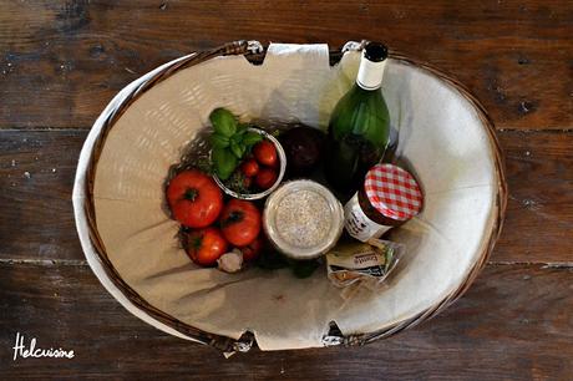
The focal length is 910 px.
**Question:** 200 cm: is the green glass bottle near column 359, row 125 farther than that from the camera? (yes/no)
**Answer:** no

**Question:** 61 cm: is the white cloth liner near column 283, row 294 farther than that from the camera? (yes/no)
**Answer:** yes

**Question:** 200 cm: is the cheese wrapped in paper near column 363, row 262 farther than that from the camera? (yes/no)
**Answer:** no

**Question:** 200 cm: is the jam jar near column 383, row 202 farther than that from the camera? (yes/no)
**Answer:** no

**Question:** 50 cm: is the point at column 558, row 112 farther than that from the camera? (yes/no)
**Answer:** yes

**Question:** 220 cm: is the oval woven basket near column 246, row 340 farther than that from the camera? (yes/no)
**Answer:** no

